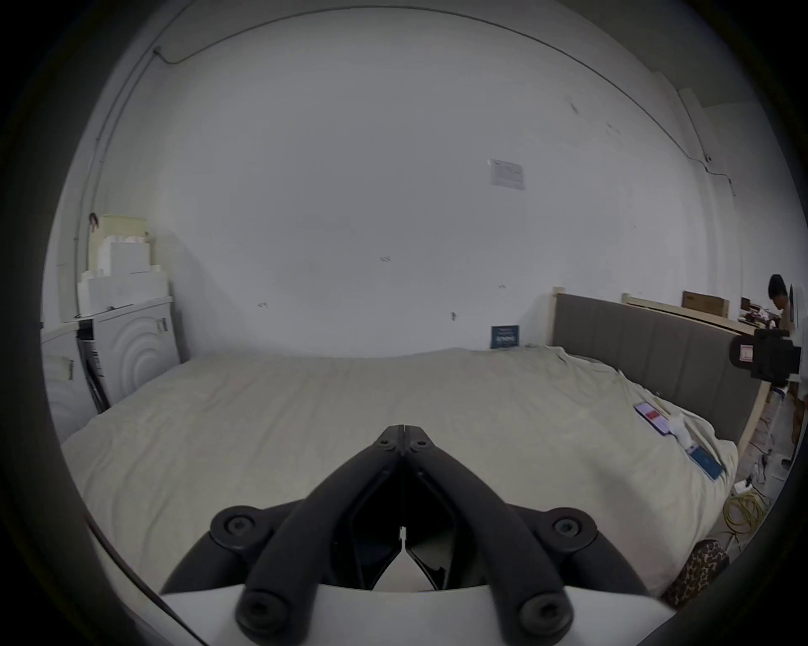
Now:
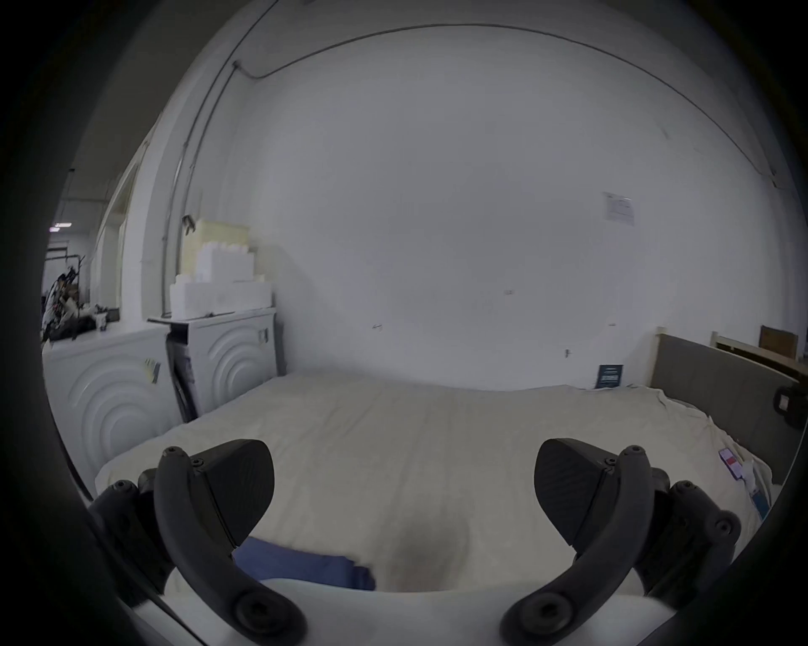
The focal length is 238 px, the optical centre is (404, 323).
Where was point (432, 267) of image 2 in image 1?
[310, 240]
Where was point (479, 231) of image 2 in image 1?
[356, 202]
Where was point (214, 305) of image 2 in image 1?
[114, 298]
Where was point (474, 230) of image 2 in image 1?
[351, 201]
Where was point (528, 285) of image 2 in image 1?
[406, 251]
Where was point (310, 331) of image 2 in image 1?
[204, 316]
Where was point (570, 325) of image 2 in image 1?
[454, 288]
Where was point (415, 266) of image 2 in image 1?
[295, 240]
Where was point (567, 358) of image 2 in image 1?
[454, 320]
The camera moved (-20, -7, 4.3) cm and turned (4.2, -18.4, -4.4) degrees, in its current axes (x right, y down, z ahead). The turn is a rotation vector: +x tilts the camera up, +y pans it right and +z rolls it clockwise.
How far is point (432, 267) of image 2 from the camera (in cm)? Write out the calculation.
In image 1: (310, 240)
Lens distortion: too large to triangulate
Depth ≈ 111.6 cm
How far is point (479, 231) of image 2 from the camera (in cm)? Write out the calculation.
In image 1: (356, 202)
Lens distortion: too large to triangulate
Depth ≈ 104.0 cm
